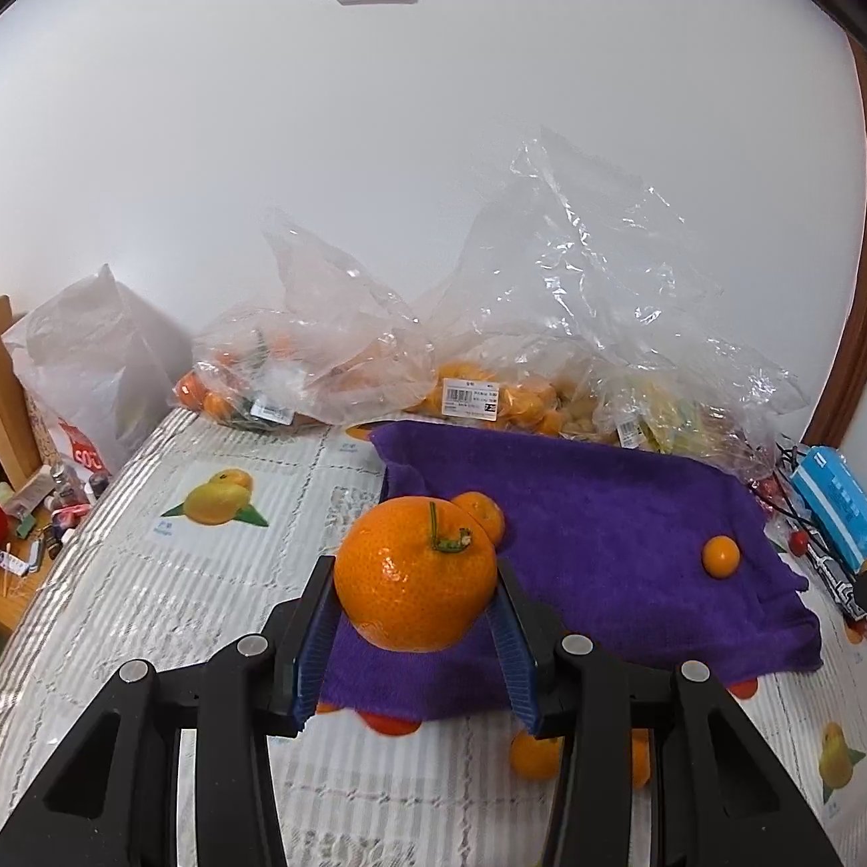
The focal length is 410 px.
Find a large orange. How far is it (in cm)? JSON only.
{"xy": [414, 574], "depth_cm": 9.2}
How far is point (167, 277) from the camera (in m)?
0.439
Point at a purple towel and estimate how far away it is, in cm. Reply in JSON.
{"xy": [607, 534], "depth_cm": 29.7}
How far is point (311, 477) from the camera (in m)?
0.324
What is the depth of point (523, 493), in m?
0.328
